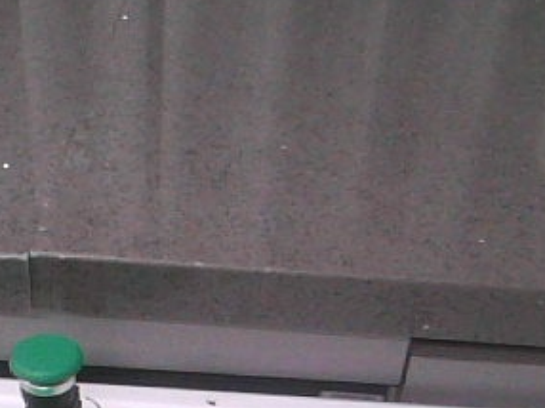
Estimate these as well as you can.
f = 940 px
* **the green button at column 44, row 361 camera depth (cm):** 48.3
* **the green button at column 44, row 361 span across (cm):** 3.7
